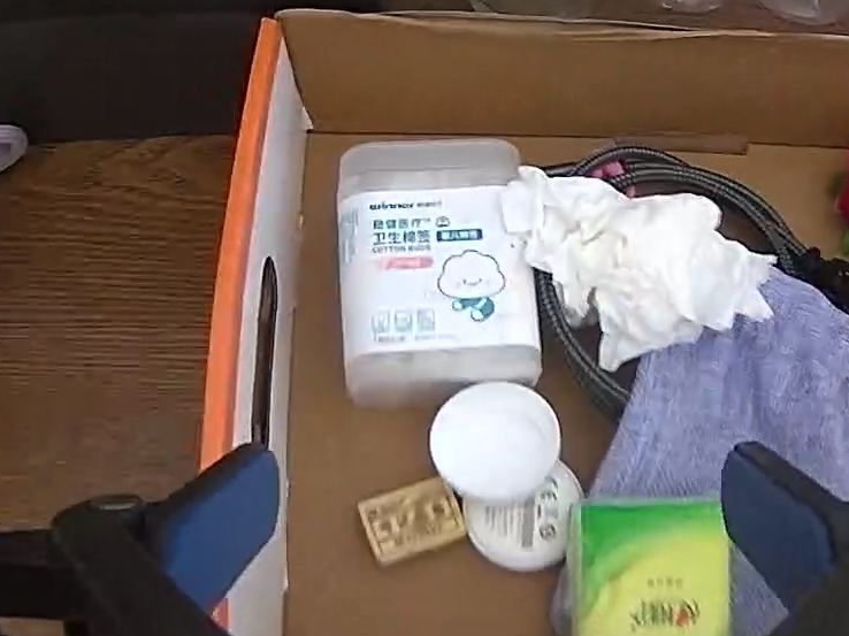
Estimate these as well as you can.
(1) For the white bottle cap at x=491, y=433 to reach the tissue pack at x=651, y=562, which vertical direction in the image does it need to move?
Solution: down
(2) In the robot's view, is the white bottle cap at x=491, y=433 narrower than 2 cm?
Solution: no
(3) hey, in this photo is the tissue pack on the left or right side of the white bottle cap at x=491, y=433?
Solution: right
